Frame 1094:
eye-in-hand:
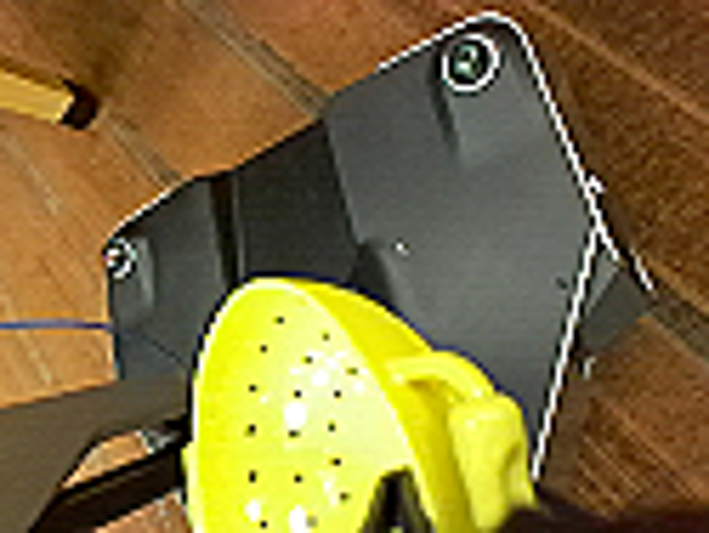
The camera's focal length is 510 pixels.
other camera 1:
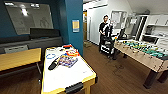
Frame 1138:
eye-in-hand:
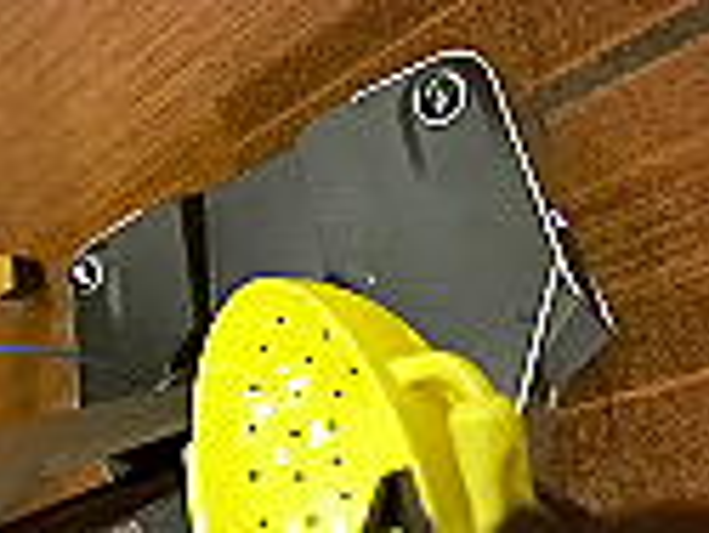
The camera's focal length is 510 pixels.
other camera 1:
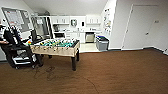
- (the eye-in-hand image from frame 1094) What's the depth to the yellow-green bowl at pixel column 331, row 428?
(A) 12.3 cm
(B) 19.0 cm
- B
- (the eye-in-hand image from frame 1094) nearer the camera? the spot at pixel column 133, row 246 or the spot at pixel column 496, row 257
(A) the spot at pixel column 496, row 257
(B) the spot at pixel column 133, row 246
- A
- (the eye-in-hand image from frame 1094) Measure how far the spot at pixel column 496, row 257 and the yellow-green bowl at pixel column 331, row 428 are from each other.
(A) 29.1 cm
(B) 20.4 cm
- A
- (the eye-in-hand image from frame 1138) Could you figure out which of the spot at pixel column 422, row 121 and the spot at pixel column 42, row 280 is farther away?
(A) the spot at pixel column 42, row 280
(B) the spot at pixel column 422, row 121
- A
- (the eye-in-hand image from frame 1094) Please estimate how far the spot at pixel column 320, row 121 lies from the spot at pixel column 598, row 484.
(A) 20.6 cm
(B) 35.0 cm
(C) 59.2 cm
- C
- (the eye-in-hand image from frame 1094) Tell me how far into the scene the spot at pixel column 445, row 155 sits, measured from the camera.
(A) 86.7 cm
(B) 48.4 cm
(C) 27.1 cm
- B
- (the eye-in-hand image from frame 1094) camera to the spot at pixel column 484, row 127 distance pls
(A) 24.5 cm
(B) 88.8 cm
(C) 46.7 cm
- C
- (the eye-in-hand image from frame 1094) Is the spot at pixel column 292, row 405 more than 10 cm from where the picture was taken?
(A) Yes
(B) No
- A
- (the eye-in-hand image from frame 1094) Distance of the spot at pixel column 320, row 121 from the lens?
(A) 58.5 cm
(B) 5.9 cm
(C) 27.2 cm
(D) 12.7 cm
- A
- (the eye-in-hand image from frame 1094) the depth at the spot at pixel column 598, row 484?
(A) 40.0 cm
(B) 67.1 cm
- B
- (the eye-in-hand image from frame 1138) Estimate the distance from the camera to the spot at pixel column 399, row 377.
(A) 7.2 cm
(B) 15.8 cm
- B
